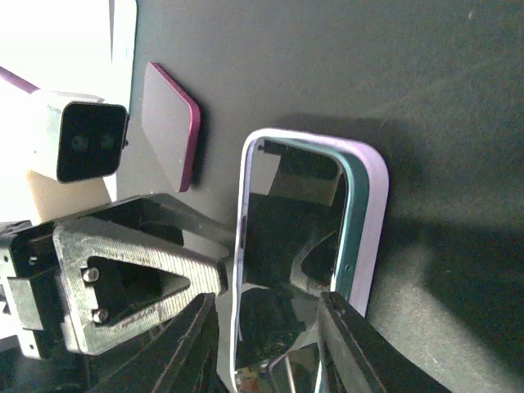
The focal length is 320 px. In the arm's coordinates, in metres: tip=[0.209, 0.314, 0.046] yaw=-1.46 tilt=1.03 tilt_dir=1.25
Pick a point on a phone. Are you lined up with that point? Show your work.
Phone: at (313, 194)
Going straight down, the gripper lands at: (335, 289)
Gap right in the image ≈ -0.009 m
Gap up in the image ≈ 0.032 m
Image right, in the arm's axes = (cos(yaw), sin(yaw)) = (cos(-1.46), sin(-1.46)) = (0.111, -0.994)
Image up, in the arm's axes = (-sin(yaw), cos(yaw)) = (0.994, 0.111)
Move = gap right · image right + gap up · image up = -0.009 · (0.111, -0.994) + 0.032 · (0.994, 0.111) = (0.031, 0.012) m
Target = tip + move = (0.209, 0.314) + (0.031, 0.012) = (0.240, 0.326) m
Distance to move = √(0.031² + 0.012²) = 0.033 m
Lined up (within 0.02 m)? 0.033 ≥ 0.02, so no
